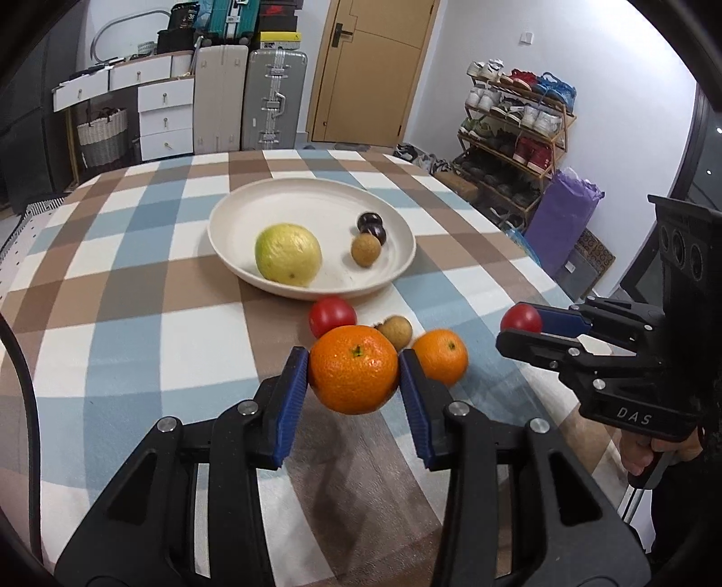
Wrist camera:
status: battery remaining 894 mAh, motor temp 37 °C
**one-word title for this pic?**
Fruit

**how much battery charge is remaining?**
894 mAh

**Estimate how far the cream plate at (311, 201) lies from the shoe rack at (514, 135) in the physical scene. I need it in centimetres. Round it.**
188

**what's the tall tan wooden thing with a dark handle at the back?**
A door

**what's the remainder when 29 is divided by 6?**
5

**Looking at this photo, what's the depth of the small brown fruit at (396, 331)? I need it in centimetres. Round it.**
22

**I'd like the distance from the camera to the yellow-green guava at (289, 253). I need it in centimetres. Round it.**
22

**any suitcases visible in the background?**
Yes, there are

